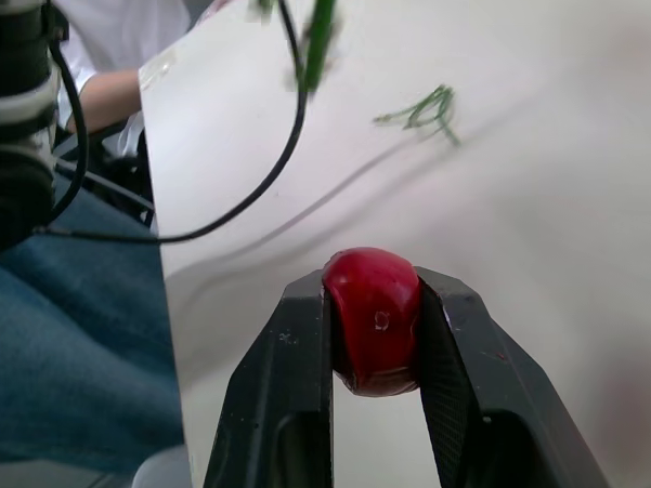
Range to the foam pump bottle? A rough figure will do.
I can't see the foam pump bottle here.

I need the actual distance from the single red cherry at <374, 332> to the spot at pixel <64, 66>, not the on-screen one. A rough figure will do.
about 0.25 m

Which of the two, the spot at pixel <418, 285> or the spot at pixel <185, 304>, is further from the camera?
the spot at pixel <185, 304>

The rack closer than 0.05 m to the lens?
I can't see the rack here.

